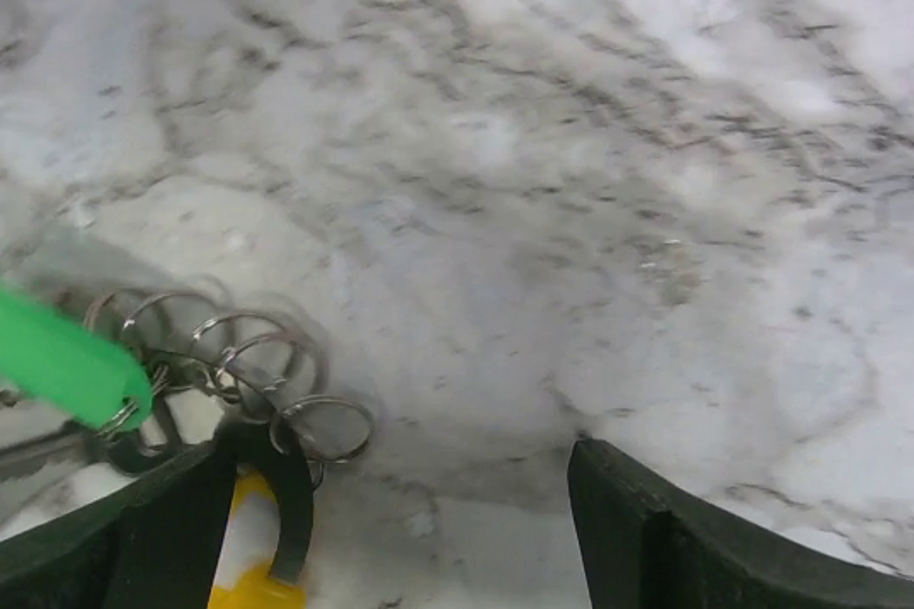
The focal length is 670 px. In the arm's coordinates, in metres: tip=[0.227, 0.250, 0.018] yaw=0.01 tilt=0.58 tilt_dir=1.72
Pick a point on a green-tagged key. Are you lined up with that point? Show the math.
Green-tagged key: at (22, 342)
Spot straight below the gripper: (403, 444)
Offset right in the image ≈ -0.070 m
Offset up in the image ≈ 0.029 m
Image right, in the arm's axes = (cos(yaw), sin(yaw)) = (cos(0.01), sin(0.01)) = (1.000, 0.010)
Image up, in the arm's axes = (-sin(yaw), cos(yaw)) = (-0.010, 1.000)
Move = offset right × image right + offset up × image up = -0.070 × (1.000, 0.010) + 0.029 × (-0.010, 1.000) = (-0.070, 0.028) m
New position = tip + move = (0.227, 0.250) + (-0.070, 0.028) = (0.157, 0.278) m
Distance to move = √((-0.070)² + 0.028²) = 0.075 m
Lined up (within 0.02 m)? 0.075 ≥ 0.02, so no
